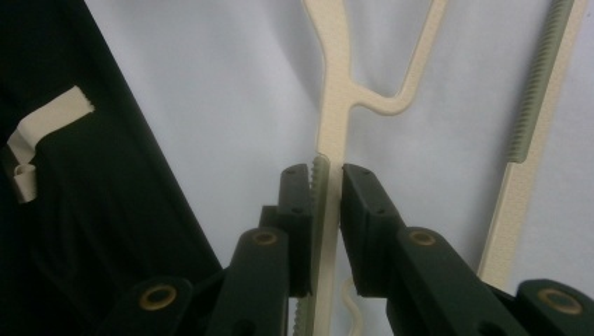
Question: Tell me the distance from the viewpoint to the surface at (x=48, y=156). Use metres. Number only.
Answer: 0.231

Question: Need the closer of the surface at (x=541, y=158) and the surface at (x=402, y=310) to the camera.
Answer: surface at (x=402, y=310)

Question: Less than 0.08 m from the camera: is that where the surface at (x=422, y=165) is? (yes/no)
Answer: no

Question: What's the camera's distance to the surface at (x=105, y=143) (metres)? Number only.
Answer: 0.226

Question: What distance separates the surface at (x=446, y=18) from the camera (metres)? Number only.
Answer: 0.138

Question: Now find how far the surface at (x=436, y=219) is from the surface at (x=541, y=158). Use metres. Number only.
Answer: 0.045

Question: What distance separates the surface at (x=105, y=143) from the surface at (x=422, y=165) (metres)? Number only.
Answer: 0.218

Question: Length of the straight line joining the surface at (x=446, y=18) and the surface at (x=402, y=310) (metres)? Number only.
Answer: 0.131

